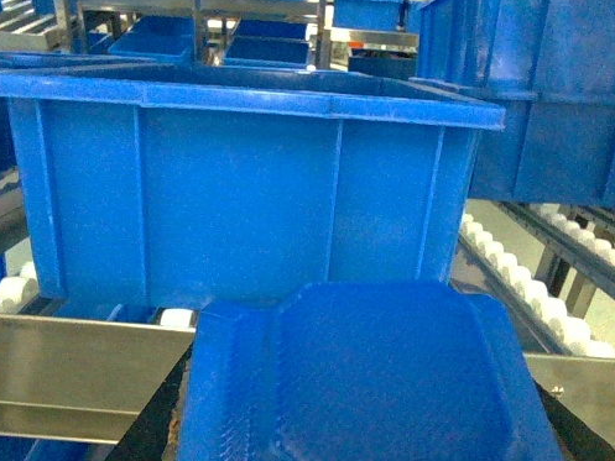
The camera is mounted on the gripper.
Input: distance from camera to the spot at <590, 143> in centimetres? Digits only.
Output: 75.0
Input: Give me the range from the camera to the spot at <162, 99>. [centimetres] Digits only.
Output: 31.2
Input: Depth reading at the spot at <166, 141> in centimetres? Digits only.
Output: 33.6
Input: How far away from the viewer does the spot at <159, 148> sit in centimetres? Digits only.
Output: 33.8
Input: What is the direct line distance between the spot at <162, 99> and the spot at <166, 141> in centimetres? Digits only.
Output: 3.3
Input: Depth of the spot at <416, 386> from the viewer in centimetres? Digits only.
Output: 6.6
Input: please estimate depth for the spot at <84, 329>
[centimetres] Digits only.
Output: 32.5
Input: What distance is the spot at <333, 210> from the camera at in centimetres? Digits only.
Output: 35.4
